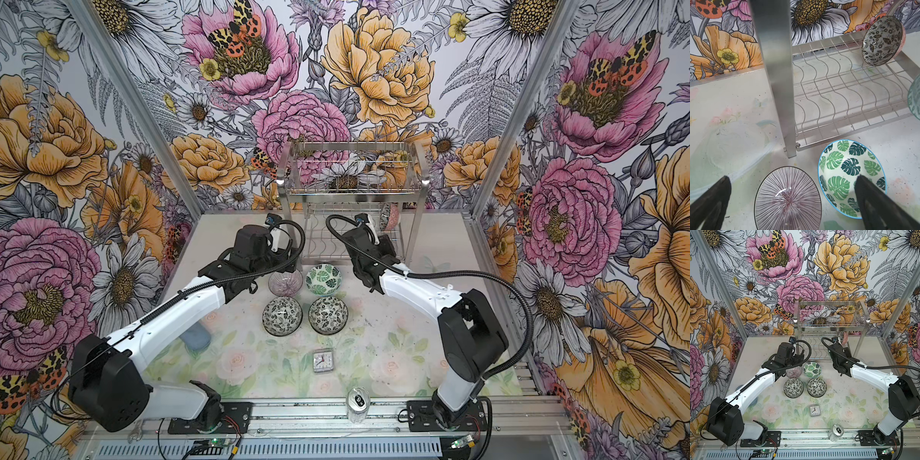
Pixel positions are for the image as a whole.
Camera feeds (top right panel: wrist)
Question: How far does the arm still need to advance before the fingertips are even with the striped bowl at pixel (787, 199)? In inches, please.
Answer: 4 in.

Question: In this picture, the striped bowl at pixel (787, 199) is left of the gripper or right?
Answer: Left.

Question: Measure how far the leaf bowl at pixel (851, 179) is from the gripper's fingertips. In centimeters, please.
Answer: 23 cm.

